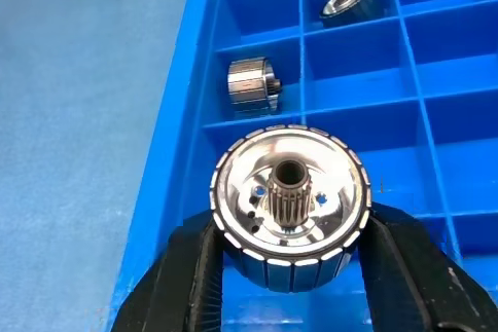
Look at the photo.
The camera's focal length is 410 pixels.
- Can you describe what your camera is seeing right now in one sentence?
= My dark gripper fingers are holding a shiny round metal part with a splined hub over a blue compartmented tray, which holds other metal parts and sits on a blue-grey surface.
- Does the roller at (x=290, y=207) stretch wider than 0.063 metres?
= No.
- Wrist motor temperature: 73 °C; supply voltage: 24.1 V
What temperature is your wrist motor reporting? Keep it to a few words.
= 73 °C
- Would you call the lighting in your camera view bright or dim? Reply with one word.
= Bright
